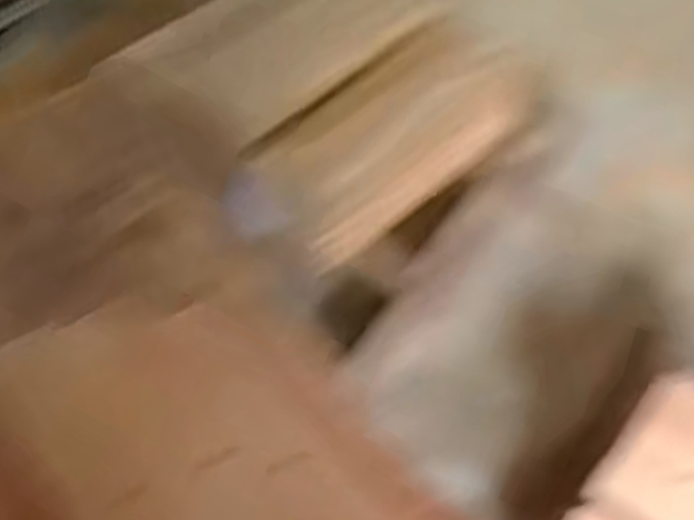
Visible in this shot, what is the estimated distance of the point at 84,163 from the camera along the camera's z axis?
0.912 metres

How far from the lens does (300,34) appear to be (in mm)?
1760

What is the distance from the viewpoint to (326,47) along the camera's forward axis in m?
1.745

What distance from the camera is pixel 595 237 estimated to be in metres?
1.788

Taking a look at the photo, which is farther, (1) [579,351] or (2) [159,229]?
(1) [579,351]

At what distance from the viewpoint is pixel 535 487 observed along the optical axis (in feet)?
5.174

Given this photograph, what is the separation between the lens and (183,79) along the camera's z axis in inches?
62.78

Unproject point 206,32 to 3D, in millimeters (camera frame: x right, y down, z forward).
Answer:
(-243, -393, 1698)

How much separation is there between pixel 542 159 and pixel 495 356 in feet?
1.860

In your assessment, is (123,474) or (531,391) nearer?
(123,474)

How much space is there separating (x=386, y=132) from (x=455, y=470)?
586 millimetres

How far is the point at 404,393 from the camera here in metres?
1.569

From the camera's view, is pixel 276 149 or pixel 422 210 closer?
pixel 276 149

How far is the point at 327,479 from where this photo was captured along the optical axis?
0.659 metres

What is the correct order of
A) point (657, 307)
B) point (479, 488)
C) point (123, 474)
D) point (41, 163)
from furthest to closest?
1. point (657, 307)
2. point (479, 488)
3. point (41, 163)
4. point (123, 474)

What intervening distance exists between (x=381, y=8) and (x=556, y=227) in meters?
0.528

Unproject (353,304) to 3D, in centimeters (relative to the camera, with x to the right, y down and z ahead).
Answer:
(1.1, 7.7, 172.1)

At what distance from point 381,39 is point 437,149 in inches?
9.24

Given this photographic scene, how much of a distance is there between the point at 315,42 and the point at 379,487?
1195 millimetres

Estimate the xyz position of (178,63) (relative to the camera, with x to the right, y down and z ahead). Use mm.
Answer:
(-277, -323, 1617)

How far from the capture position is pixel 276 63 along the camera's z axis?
169.5 cm

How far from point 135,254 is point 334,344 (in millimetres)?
807

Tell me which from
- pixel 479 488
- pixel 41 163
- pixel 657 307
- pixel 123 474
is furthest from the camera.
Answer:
pixel 657 307
